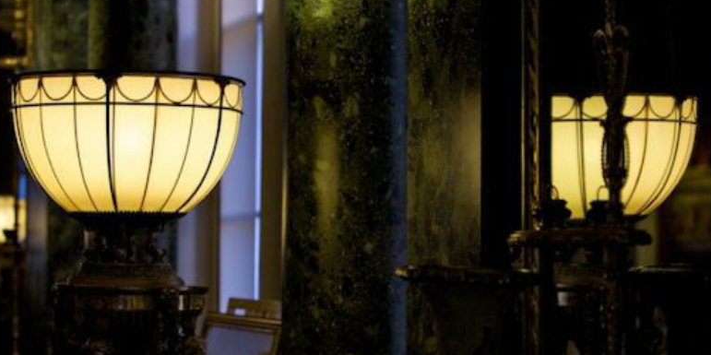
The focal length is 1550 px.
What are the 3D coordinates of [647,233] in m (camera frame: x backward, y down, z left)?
(-2.11, 0.08, -0.40)

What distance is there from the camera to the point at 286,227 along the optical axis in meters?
3.87

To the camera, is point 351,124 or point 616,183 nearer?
point 616,183

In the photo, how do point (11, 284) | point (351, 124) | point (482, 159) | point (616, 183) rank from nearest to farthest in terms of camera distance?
point (616, 183)
point (482, 159)
point (351, 124)
point (11, 284)

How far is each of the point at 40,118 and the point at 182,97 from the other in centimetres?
27

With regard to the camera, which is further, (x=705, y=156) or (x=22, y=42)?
(x=22, y=42)

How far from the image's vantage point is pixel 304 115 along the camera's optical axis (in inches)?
147

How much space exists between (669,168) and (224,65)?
12.2 feet

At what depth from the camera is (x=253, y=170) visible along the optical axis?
5570mm

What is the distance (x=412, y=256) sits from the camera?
3187mm

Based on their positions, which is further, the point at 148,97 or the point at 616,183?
the point at 148,97

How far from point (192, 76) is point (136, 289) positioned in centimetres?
42

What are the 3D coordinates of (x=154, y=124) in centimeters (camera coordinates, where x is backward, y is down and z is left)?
(-290, -10, 38)

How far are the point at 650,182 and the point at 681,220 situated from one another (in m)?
0.07

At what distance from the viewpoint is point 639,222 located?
7.57ft

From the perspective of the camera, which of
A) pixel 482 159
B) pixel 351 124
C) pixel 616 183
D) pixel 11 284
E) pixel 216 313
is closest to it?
pixel 616 183

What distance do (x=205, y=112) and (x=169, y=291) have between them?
1.16 feet

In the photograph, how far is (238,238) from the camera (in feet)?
18.6

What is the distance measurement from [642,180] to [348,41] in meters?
1.46

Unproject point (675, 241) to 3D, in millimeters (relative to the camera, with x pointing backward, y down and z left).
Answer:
(-2293, 94, -475)

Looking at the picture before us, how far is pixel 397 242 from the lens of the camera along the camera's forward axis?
3.64 meters

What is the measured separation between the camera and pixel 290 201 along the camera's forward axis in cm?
382

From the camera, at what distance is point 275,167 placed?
5.32m
